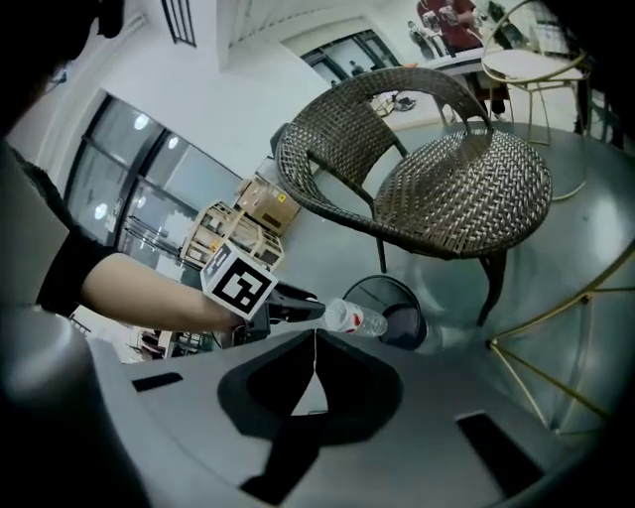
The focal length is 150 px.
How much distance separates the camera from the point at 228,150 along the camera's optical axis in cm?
181.5

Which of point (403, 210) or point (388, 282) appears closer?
point (403, 210)

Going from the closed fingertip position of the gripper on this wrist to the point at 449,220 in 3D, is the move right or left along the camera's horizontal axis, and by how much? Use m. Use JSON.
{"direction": "right", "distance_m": 0.238}

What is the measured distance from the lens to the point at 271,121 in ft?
5.959

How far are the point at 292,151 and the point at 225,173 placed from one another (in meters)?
2.569

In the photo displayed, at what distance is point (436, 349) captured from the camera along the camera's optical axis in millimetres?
372

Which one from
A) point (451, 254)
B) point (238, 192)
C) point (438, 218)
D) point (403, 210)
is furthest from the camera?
point (238, 192)

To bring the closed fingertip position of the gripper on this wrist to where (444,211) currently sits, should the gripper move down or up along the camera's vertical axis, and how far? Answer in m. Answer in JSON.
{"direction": "up", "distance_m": 0.137}

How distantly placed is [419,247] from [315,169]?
8.263 ft

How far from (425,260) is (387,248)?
0.658ft

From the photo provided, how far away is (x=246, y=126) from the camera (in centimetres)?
172.7

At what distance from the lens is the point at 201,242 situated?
46.36 inches

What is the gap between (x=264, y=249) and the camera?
1477mm

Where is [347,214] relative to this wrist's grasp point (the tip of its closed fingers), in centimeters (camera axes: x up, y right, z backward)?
(10.6, 4.5, -7.4)

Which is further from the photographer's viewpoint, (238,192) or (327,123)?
(238,192)

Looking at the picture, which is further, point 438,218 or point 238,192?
point 238,192

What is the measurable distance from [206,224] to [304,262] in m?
0.923

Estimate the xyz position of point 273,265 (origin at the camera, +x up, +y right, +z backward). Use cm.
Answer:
(-8.7, -46.5, -154.6)

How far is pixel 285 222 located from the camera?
1882mm

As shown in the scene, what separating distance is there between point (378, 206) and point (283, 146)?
28.1 centimetres

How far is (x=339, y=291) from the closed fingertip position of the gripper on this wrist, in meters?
0.727

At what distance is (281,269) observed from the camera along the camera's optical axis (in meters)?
1.439

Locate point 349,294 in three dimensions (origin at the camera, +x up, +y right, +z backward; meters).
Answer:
(-0.113, 0.099, -0.446)

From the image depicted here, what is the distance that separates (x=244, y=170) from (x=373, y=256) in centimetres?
238.8

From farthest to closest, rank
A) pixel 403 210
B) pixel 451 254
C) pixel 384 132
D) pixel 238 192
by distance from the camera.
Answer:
pixel 238 192 > pixel 384 132 > pixel 403 210 > pixel 451 254

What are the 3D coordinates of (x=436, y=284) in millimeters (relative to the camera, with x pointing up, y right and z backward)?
(-102, 447, -474)

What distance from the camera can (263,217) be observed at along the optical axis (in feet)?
5.749
